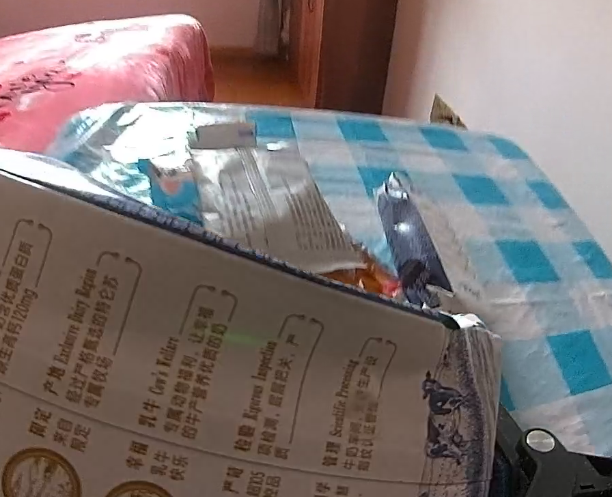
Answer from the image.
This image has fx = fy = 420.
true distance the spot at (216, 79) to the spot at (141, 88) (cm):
144.1
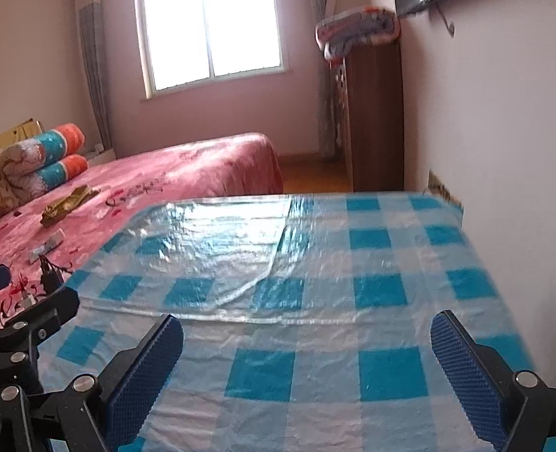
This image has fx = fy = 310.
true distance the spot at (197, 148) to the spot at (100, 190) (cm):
64.5
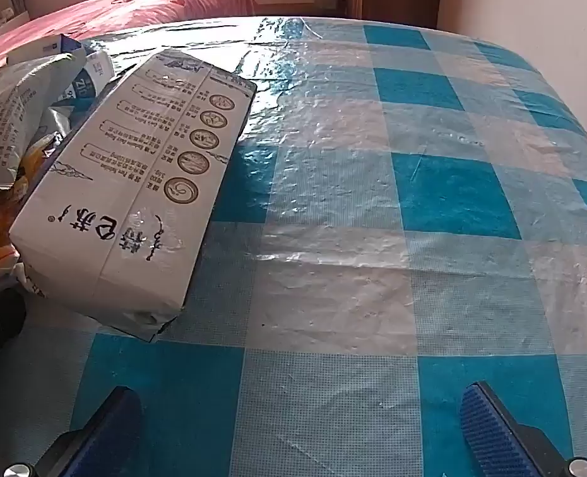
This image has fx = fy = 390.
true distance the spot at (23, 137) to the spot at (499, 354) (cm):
21.2
